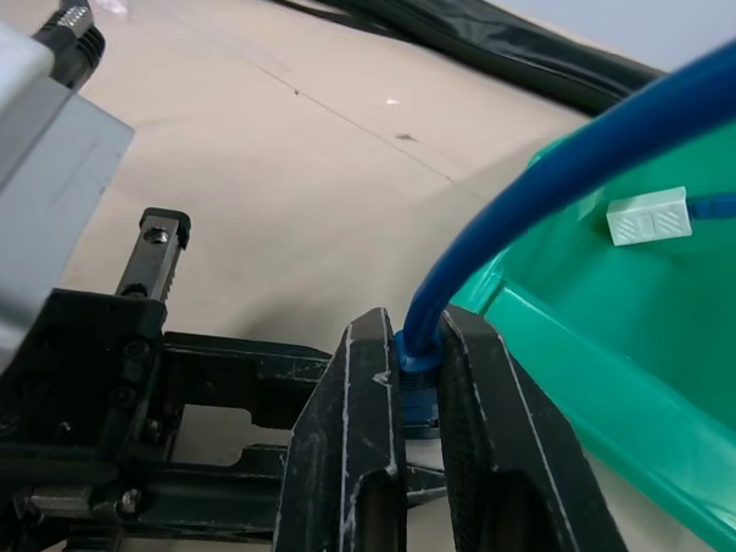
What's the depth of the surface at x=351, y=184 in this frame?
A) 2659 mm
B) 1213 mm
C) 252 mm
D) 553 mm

C

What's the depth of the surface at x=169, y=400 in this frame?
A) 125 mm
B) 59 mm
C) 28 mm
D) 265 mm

A

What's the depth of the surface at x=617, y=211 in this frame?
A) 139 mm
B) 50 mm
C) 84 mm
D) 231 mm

D

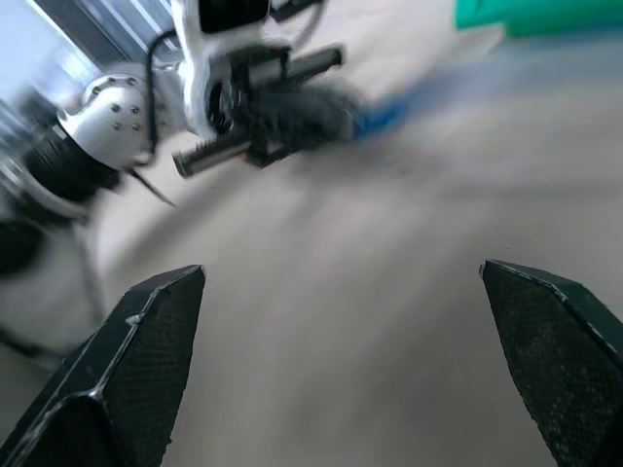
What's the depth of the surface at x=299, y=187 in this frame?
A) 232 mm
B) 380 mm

A

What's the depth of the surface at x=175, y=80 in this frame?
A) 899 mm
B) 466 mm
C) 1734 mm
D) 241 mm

D

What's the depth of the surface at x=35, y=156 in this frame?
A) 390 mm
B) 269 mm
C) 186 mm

B

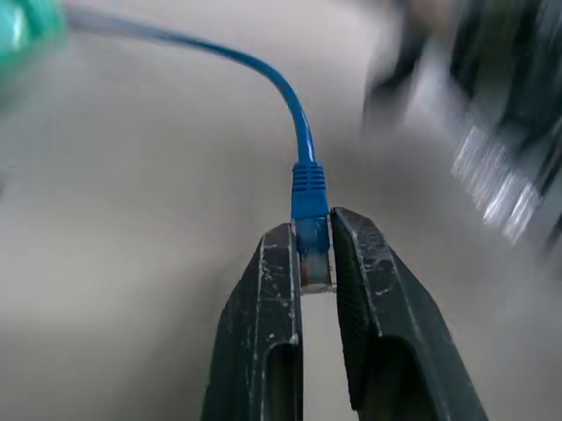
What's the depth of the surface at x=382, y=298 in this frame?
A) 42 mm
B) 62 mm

B

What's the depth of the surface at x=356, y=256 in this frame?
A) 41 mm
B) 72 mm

B

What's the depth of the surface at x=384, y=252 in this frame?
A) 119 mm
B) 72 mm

B

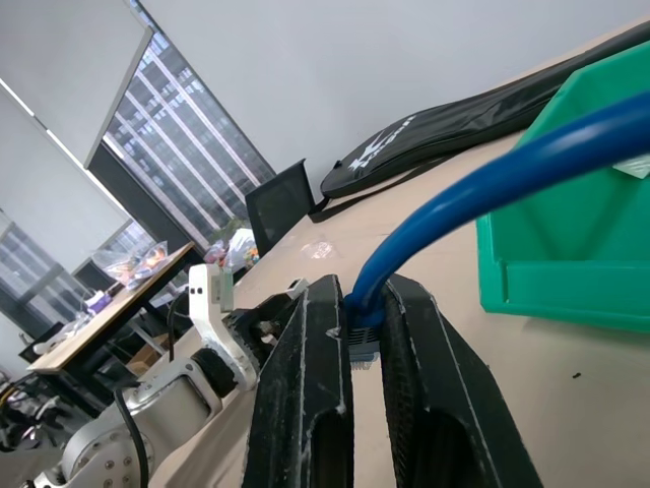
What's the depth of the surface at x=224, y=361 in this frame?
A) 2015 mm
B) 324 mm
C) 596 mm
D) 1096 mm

B

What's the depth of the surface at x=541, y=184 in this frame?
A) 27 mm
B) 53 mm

B

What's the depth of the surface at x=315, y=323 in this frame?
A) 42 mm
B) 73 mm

B

